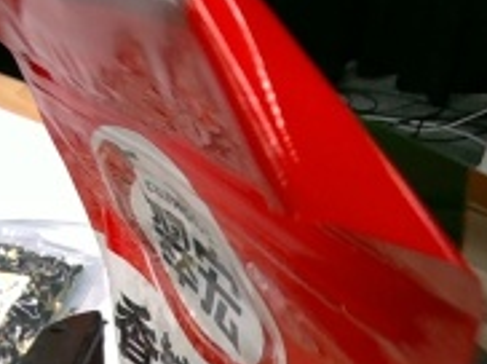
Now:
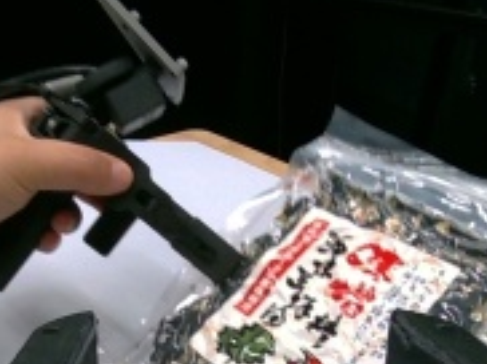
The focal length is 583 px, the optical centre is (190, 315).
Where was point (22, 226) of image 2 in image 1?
out of view
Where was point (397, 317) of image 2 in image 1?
moved
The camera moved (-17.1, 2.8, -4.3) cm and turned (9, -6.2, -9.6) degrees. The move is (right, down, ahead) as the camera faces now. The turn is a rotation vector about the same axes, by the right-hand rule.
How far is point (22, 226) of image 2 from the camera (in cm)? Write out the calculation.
Same point in image 1: out of view, so can't triangulate
Depth by eye ≈ 32.2 cm
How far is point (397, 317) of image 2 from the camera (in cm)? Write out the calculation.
Same point in image 1: it moved, so can't triangulate
Depth by eye ≈ 9.7 cm
